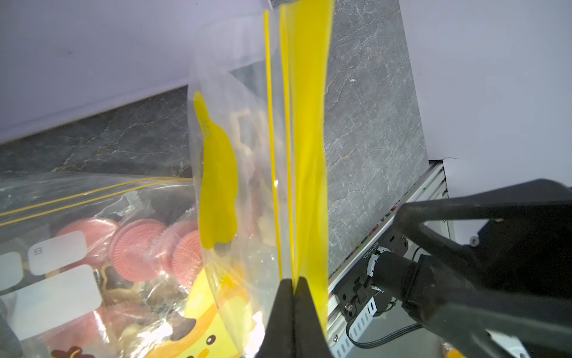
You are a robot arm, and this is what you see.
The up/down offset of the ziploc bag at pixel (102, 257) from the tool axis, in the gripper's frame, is 0.02 m down.
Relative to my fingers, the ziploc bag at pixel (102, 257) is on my left.
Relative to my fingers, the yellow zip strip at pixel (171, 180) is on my left.
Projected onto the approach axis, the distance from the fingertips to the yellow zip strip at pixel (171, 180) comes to 0.11 m.
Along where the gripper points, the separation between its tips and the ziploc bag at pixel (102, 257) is 0.04 m.
